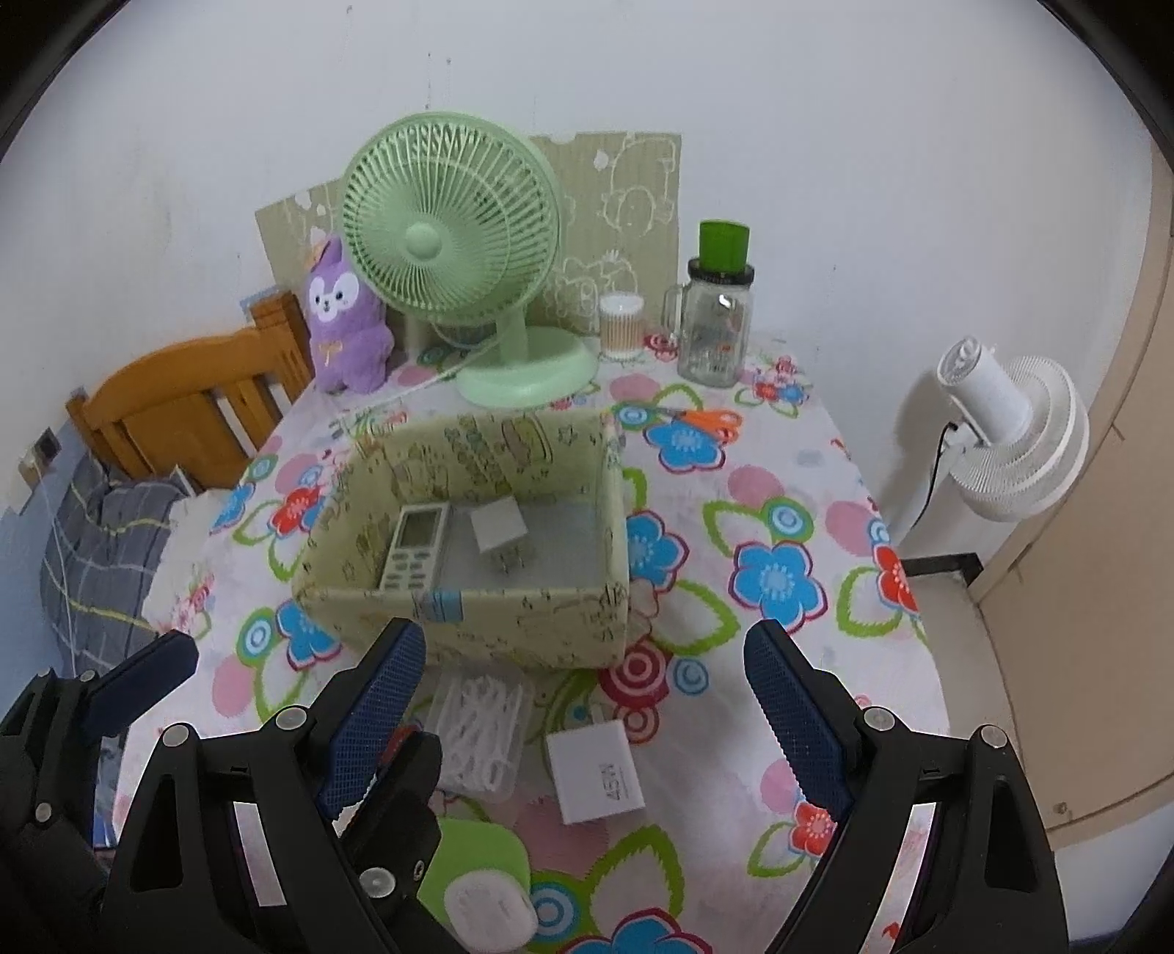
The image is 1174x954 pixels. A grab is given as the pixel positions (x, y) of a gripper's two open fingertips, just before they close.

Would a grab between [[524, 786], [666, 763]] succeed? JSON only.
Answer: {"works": true}

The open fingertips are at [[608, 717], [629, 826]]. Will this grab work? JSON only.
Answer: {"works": true}

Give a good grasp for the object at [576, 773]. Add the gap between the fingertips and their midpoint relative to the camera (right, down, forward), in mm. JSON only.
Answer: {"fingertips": [[539, 786], [650, 762]], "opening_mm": 67, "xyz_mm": [7, 161, 233]}

